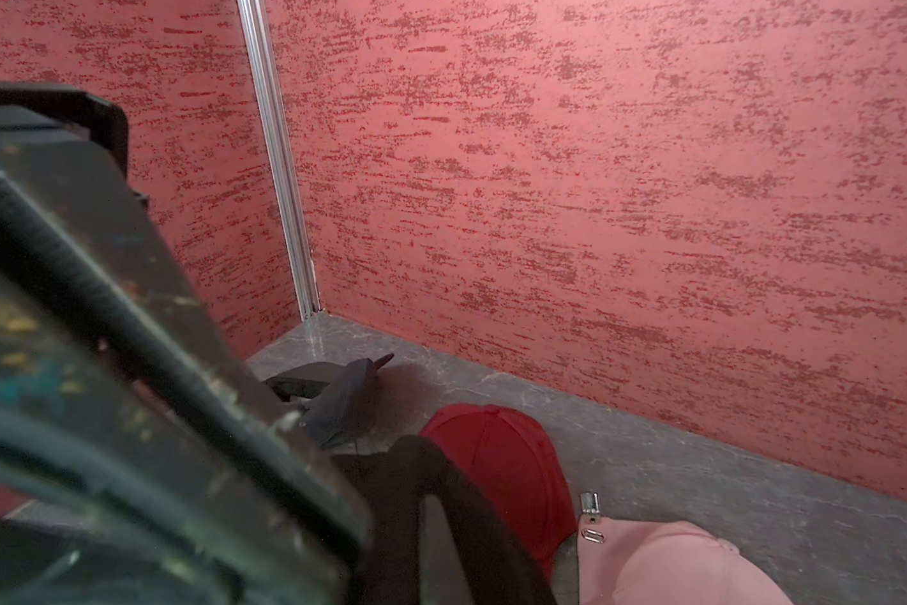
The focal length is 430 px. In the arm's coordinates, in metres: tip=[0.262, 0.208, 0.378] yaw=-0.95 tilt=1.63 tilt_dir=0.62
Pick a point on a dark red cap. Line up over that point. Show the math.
Dark red cap: at (496, 463)
Going straight down, the gripper lands: below the picture
Offset right in the picture ≈ 0.060 m
Offset up in the picture ≈ 0.268 m
Picture right, in the arm's axes = (cos(yaw), sin(yaw)) = (cos(-0.95), sin(-0.95)) = (0.582, -0.813)
Picture up, in the arm's axes = (-sin(yaw), cos(yaw)) = (0.813, 0.582)
Move = offset right · picture right + offset up · picture up = 0.060 · (0.582, -0.813) + 0.268 · (0.813, 0.582) = (0.253, 0.107) m
Goal = tip + move = (0.262, 0.208) + (0.253, 0.107) = (0.515, 0.315) m
Distance to move = √(0.253² + 0.107²) = 0.275 m
Lined up already (within 0.02 m)? 0.275 ≥ 0.02, so no
